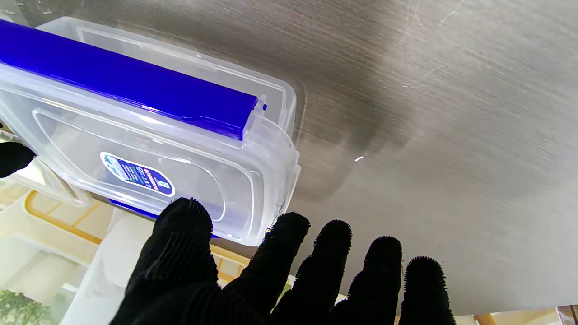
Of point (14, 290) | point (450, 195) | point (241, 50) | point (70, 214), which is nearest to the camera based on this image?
point (241, 50)

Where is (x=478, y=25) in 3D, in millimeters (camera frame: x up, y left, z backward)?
(69, -92, -113)

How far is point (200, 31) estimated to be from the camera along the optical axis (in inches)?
6.09

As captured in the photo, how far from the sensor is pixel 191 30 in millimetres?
156

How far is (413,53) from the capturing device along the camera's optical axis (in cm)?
13.0

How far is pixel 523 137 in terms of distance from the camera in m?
0.149

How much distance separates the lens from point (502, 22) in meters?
0.110

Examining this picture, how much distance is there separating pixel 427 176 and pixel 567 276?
8.45 inches

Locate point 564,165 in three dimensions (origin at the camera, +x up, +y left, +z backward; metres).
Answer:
(0.005, -0.181, -0.155)

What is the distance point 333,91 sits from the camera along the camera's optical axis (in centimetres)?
16.2

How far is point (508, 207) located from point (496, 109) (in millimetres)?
104

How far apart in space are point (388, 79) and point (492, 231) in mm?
189

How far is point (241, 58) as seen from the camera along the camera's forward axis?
16.0cm

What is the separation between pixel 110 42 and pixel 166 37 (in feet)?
0.148

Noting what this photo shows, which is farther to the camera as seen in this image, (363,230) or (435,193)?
(363,230)

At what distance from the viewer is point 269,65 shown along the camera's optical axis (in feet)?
0.522

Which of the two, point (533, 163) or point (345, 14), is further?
point (533, 163)
